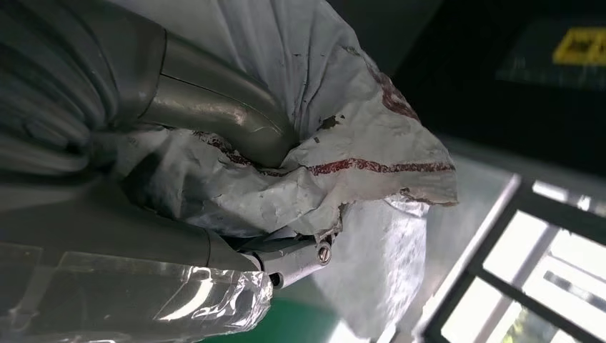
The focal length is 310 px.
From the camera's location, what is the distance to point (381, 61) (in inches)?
10.65
